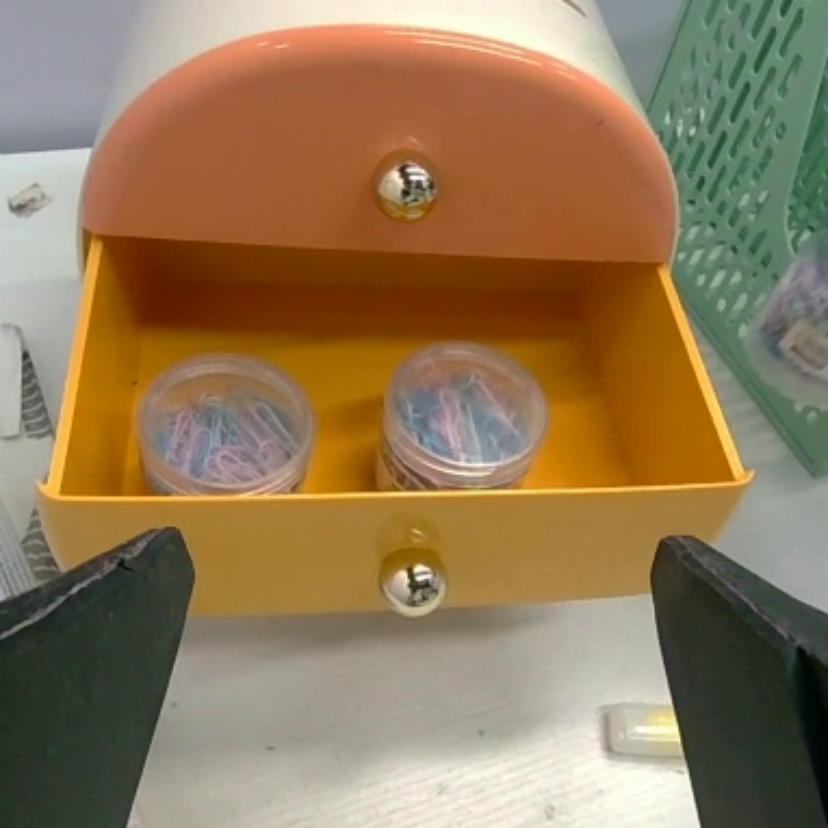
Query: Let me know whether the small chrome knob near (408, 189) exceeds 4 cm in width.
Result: No
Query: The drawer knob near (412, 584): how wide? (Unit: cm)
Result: 2.1 cm
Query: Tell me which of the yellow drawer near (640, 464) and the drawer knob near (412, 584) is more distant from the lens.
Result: The yellow drawer
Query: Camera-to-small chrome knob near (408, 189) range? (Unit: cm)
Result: 27.6 cm
